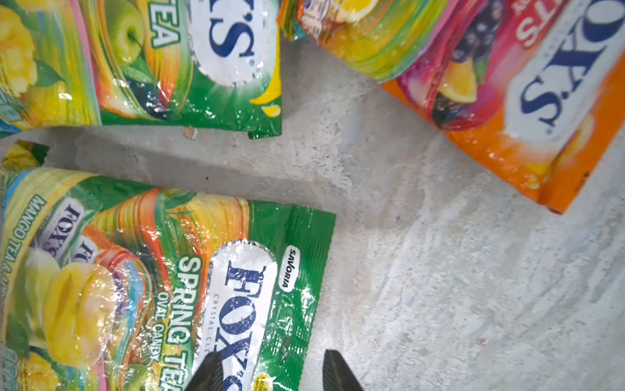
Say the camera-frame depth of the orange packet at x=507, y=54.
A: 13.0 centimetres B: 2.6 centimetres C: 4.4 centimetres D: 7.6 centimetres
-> A: 13.0 centimetres
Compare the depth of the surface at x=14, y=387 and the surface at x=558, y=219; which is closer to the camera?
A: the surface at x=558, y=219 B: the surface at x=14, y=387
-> B: the surface at x=14, y=387
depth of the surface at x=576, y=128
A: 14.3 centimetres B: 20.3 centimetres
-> A: 14.3 centimetres
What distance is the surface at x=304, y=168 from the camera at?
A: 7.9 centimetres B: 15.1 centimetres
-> B: 15.1 centimetres
